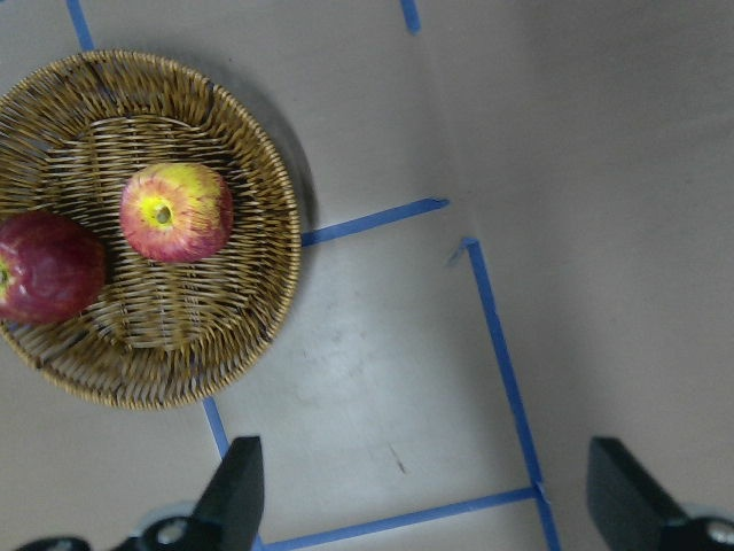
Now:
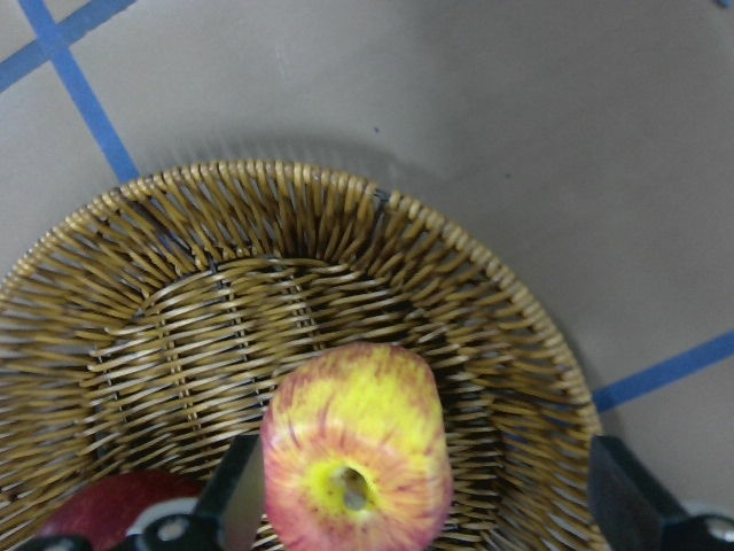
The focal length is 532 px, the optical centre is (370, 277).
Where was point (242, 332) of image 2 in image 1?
[136, 154]
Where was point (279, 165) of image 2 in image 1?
[163, 58]
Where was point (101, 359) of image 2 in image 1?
[53, 155]
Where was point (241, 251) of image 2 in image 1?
[144, 110]
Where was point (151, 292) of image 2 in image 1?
[90, 121]
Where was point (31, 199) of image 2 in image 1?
[33, 58]
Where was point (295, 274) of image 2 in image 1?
[171, 128]
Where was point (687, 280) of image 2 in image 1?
[379, 174]
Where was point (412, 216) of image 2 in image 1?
[223, 98]
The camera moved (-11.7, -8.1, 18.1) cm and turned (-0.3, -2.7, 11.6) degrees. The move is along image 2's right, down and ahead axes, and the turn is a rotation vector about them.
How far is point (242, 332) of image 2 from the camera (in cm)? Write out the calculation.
Match in image 1: (136, 154)
Lens distortion: small
Corrected for the turn = (136, 154) rotated by (0.3, 2.7, -11.6) degrees = (145, 200)
Shift in y = 200 − 332 = -132 px
Pixels from centre = 200 − 277 = -77 px
Depth = (focal length × move down − pixels from centre × move ahead) / shift = (532 × (-8.1) − (-77) × 18.1) / (-132) = (-4309.2 − (-1393.7)) / (-132) = -2915.5 / (-132) = 22.1 cm
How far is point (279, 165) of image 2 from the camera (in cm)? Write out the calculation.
Match in image 1: (163, 58)
Lens distortion: small
Corrected for the turn = (163, 58) rotated by (0.3, 2.7, -11.6) degrees = (152, 102)
Shift in x = 152 − 279 = -127 px
Pixels from centre = 152 − 370 = -218 px
Depth = (focal length × move right − pixels from centre × move ahead) / shift = (532 × (-11.7) − (-218) × 18.1) / (-127) = (-6224.4 − (-3945.8)) / (-127) = -2278.6 / (-127) = 17.9 cm
